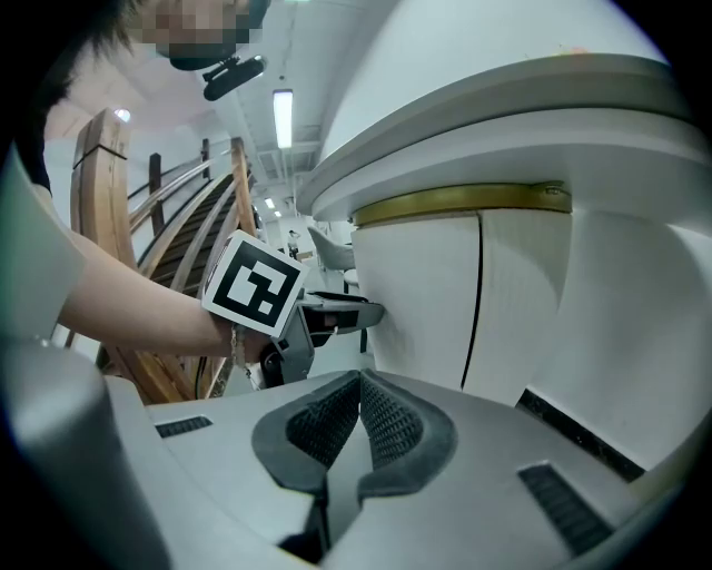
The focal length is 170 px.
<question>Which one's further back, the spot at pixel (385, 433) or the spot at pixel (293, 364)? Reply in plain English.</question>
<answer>It's the spot at pixel (293, 364).</answer>
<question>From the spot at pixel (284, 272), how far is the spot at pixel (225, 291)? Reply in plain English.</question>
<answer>Just about 1.9 inches.</answer>
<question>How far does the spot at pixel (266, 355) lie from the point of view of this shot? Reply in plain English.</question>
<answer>It's 5.9 inches away.</answer>
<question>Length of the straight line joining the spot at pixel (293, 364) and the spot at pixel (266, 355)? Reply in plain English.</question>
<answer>Just about 1.1 inches.</answer>
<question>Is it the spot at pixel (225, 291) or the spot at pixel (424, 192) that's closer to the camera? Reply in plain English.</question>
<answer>The spot at pixel (225, 291) is closer.</answer>
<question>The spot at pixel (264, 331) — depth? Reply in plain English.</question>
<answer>The camera is 4.9 inches from the spot at pixel (264, 331).</answer>
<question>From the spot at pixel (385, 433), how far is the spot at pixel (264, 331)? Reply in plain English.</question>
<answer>Roughly 4.5 inches.</answer>
